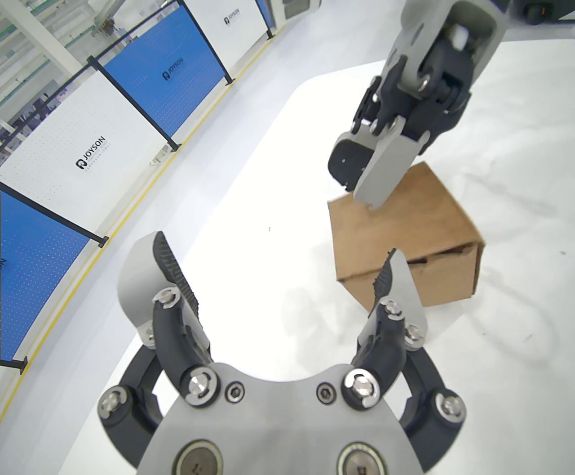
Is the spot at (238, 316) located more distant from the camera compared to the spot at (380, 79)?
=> yes
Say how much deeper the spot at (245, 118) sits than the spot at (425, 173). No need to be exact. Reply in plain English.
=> The depth gap between the spot at (425, 173) and the farther spot at (245, 118) is 210cm.
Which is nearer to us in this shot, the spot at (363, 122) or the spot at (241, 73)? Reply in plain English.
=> Depth-wise, of the spot at (363, 122) and the spot at (241, 73), the nearer is the spot at (363, 122).
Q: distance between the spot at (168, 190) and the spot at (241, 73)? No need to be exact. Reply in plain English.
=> The spot at (168, 190) and the spot at (241, 73) sit about 232cm from each other.
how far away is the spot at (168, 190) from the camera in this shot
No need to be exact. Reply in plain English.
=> The spot at (168, 190) lies at roughly 219cm from the camera.
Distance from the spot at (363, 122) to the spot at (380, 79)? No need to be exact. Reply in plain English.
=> The direct distance between the spot at (380, 79) and the spot at (363, 122) works out to 3cm.
